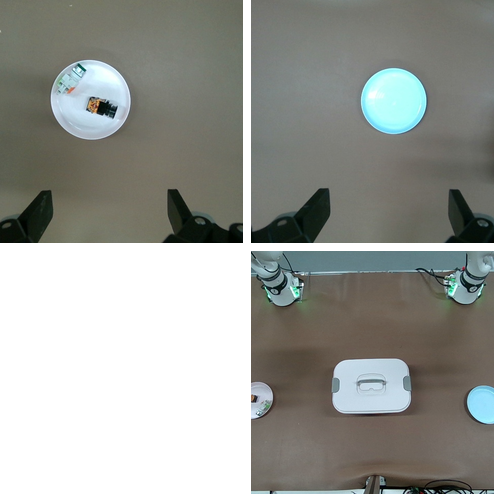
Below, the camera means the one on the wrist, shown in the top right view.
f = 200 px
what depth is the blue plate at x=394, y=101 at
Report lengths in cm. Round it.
It's 59 cm away.
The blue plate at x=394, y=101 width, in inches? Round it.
Close to 7 in.
